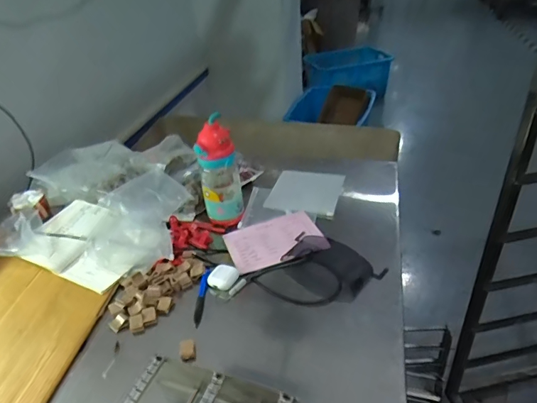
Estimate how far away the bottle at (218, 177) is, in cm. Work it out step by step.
Opposite edges: (211, 114), (233, 225)
True size ≈ 21.7 cm
Size in pixels = √((233 − 211)² + (225 − 114)²) = 113 px
Focal length ≈ 420 px
Depth = focal length × true size / size in pixels = 420 × 21.7 / 113 = 80.7 cm
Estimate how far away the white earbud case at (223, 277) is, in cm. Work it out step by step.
Opposite edges: (207, 277), (238, 277)
True size ≈ 5.3 cm
Size in pixels = 238 − 207 = 31 px
Depth = focal length × true size / size in pixels = 420 × 5.3 / 31 = 71.8 cm
